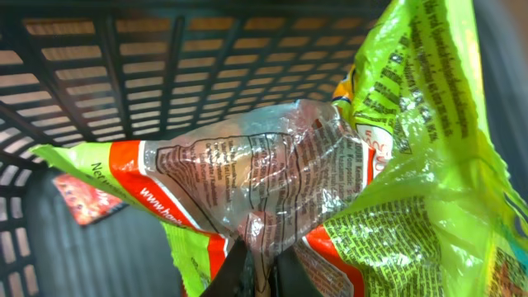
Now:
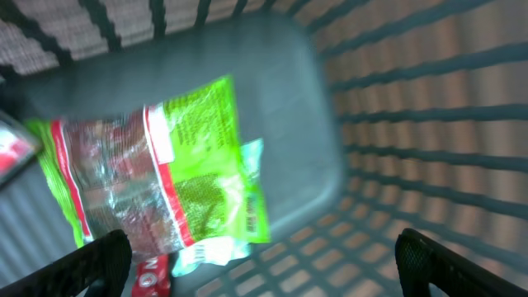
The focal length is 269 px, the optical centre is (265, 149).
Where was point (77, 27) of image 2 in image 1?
[188, 108]
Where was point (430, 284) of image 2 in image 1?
on the gripper
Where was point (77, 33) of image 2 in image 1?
[185, 111]
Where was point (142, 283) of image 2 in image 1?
out of view
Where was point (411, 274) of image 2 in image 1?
on the gripper
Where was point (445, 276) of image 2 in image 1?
on the gripper
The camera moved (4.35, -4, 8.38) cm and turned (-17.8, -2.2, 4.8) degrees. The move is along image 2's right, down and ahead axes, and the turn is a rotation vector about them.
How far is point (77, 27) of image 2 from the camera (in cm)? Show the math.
Match in image 1: (188, 108)
Lens distortion: small
Without the rotation = (188, 108) rotated by (17.8, 2.2, -4.8) degrees = (185, 23)
Parallax in x = 185 - 77 = 108 px
Pixels from centre = 185 - 265 = -80 px
Depth = (focal length · move right - pixels from centre · move ahead) / parallax = (269 · 4.35 - (-80) · 8.38) / 108 = (1170.15 - (-670.4)) / 108 = 1840.55 / 108 = 17.0 cm
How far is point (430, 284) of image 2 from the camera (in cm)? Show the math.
Match in image 1: it moves with the camera, so can't triangulate
Estimated depth ≈ 7.8 cm
